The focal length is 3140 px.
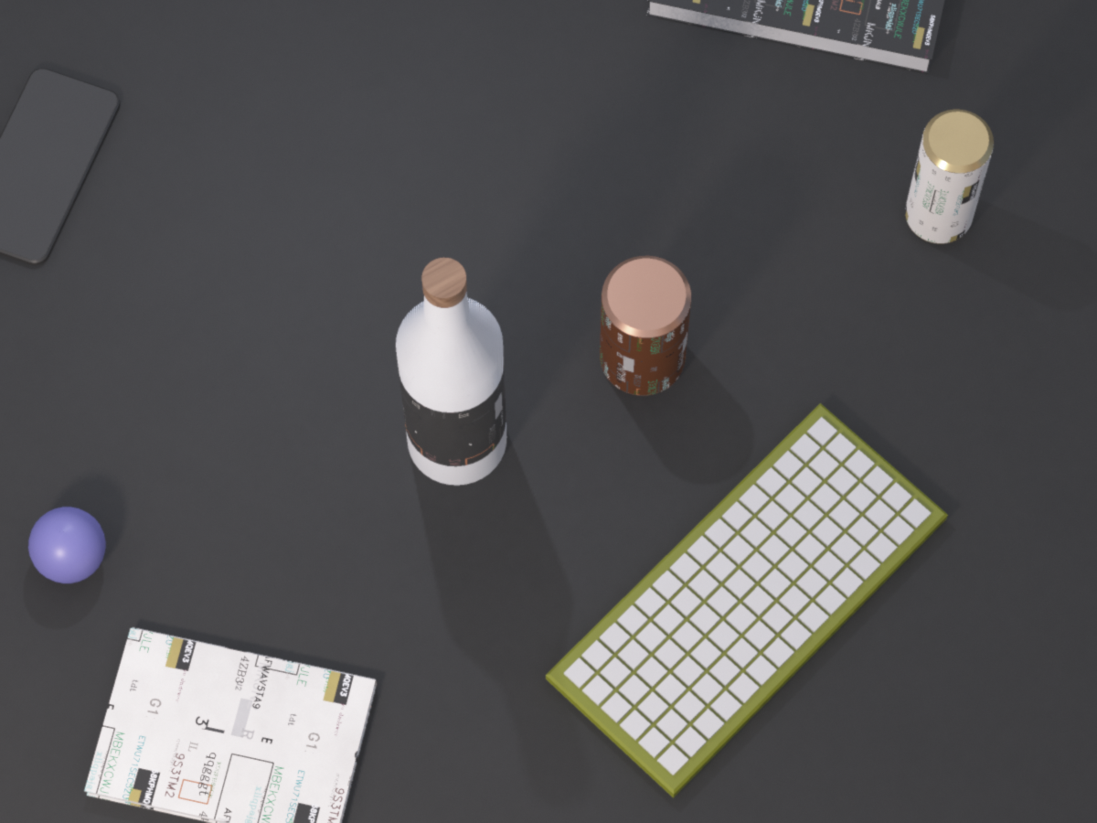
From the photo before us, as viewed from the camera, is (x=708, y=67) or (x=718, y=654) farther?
(x=708, y=67)

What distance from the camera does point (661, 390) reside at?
2410 mm

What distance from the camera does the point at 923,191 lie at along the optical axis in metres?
2.395

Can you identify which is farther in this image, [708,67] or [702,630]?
[708,67]

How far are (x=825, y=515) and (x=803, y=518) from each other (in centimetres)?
1.8

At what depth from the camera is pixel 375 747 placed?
91.12 inches

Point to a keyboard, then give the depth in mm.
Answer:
(746, 599), 2338 mm

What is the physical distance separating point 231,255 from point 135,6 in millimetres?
237

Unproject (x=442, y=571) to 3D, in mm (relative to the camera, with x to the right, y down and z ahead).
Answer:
(-79, 121, 2365)

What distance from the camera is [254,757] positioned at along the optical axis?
90.48 inches

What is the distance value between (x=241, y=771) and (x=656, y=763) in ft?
0.994

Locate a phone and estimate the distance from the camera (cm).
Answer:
(48, 159), 248.3 cm

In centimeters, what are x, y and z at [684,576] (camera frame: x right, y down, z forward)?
(10.1, 12.3, 234.5)

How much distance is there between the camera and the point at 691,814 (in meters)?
2.295

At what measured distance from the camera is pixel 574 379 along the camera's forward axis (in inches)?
95.35

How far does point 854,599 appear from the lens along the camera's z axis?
234.1 cm

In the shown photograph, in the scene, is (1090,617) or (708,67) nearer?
(1090,617)

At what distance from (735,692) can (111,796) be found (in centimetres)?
46.2

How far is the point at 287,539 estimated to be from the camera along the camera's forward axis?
2.374 m
